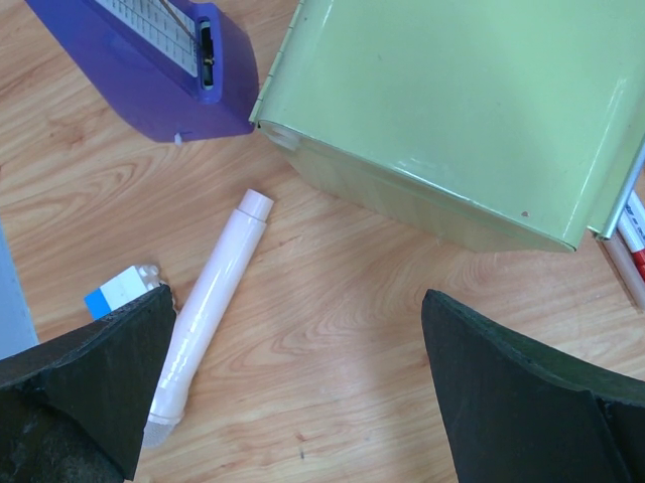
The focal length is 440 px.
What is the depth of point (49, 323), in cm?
42.3
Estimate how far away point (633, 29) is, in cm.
17.5
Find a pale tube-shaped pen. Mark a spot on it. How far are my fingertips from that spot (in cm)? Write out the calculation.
Where the fingertips would meet: pixel (297, 296), depth ~ 14.9 cm
Pale tube-shaped pen: pixel (212, 294), depth ~ 36.6 cm
Ahead = object depth - fingertip depth = 36.6 - 14.9 = 21.7 cm
Right of the fingertips ~ -7.3 cm
Down from the fingertips ~ 2.4 cm
Distance = sqrt(ahead**2 + right**2 + down**2) = sqrt(21.7**2 + (-7.3)**2 + 2.4**2) = 23.0 cm
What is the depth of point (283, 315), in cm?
38.1
